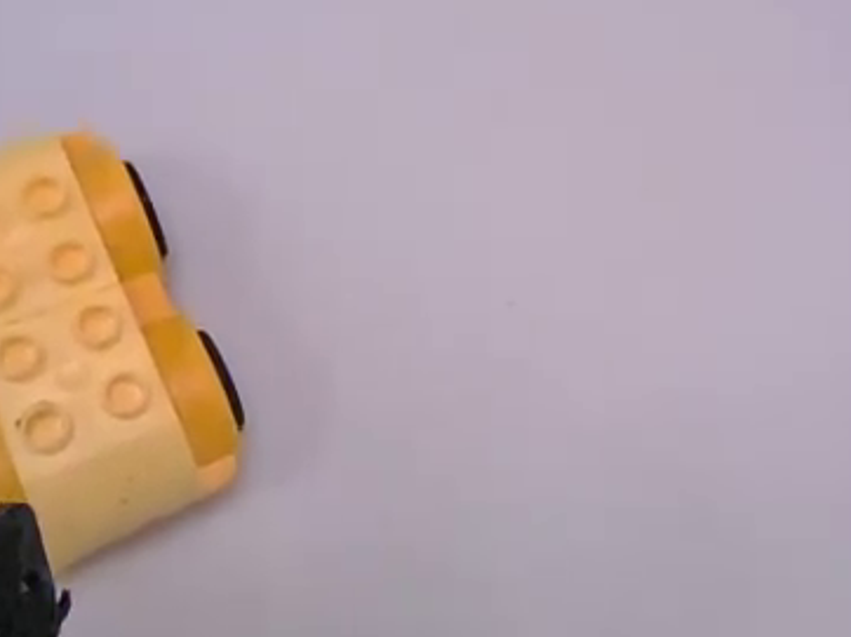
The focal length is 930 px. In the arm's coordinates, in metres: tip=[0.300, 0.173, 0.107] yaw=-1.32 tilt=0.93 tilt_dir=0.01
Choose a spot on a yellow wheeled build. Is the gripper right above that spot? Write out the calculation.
Yellow wheeled build: pixel (12, 259)
Going straight down, the gripper lands at: (324, 605)
Gap right in the picture: about -0.073 m
Gap up in the picture: about 0.064 m
Picture right, in the arm's axes = (cos(yaw), sin(yaw)) = (cos(-1.32), sin(-1.32)) = (0.248, -0.969)
Picture up, in the arm's axes = (-sin(yaw), cos(yaw)) = (0.969, 0.248)
Move = gap right * picture right + gap up * picture up = -0.073 * (0.248, -0.969) + 0.064 * (0.969, 0.248) = (0.044, 0.087) m
Target = tip + move = (0.300, 0.173) + (0.044, 0.087) = (0.344, 0.260) m
Distance to move = sqrt(0.044^2 + 0.087^2) = 0.097 m
Lined up (within 0.02 m)? 0.097 >= 0.02, so no
